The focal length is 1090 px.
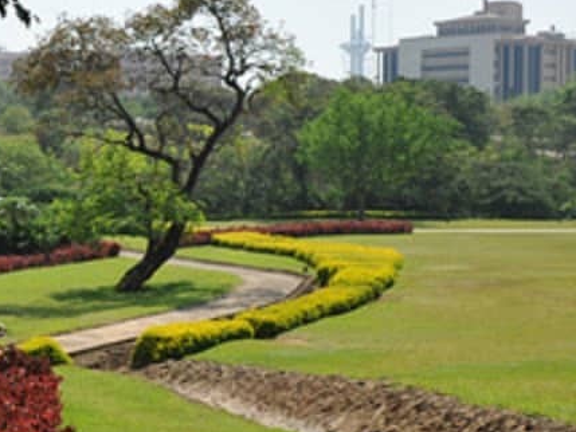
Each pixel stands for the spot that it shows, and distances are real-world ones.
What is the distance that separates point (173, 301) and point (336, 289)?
15.5 feet

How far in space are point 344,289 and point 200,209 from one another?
6.83 metres

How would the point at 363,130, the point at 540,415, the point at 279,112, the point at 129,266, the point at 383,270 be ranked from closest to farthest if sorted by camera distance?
the point at 540,415, the point at 383,270, the point at 129,266, the point at 363,130, the point at 279,112

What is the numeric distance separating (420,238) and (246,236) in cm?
849

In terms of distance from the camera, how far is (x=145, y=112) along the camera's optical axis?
5467 centimetres

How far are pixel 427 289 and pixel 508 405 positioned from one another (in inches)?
603

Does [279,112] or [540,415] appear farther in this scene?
[279,112]

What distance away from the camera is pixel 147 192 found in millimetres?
31449

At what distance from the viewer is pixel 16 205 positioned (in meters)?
39.8

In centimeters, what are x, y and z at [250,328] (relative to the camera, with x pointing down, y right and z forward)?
(227, -78, 2234)

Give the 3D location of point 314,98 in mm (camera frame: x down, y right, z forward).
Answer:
(-7548, 1605, 71775)

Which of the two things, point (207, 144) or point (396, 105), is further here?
point (396, 105)

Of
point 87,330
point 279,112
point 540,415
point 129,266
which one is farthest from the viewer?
point 279,112

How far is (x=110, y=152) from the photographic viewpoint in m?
32.5

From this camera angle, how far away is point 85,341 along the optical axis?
23.0 m

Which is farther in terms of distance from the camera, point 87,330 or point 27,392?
point 87,330

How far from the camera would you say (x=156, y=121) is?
33.9 meters

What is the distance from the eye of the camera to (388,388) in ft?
50.9

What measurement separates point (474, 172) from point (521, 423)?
55240 millimetres

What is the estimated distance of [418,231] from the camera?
53.3 meters

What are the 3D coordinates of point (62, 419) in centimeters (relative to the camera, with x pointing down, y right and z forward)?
(261, -286, 1375)

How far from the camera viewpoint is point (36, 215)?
40362mm

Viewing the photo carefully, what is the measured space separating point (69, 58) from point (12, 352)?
14.9 meters
